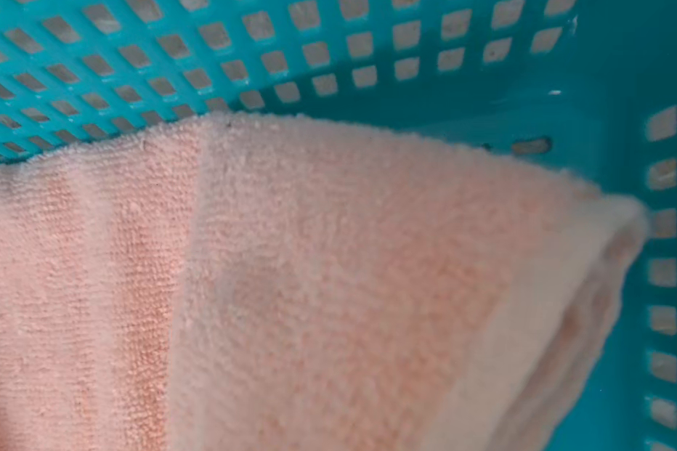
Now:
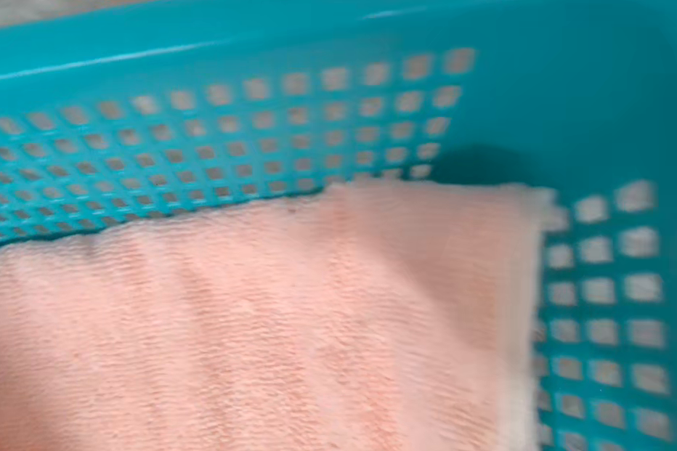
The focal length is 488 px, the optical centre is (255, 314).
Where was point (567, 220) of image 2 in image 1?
out of view
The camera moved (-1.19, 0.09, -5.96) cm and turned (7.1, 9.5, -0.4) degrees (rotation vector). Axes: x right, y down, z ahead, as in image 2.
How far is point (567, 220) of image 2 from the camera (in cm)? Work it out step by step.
Same point in image 1: out of view, so can't triangulate
Estimated depth ≈ 15.3 cm
